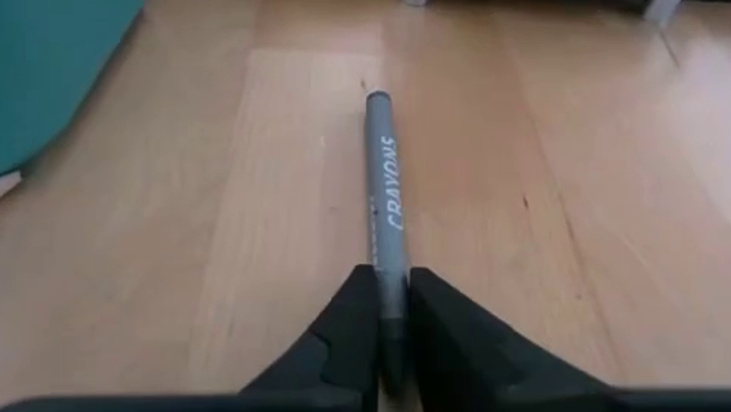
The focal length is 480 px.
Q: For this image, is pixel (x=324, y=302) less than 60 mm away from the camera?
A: No.
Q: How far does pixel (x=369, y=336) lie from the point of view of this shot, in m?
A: That's 0.076 m.
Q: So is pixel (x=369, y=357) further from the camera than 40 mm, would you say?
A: Yes.
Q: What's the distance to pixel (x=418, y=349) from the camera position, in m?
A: It's about 0.094 m away.
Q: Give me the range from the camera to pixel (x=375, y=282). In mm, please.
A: Around 98 mm.
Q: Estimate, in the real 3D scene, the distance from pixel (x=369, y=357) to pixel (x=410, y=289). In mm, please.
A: 30 mm or so.
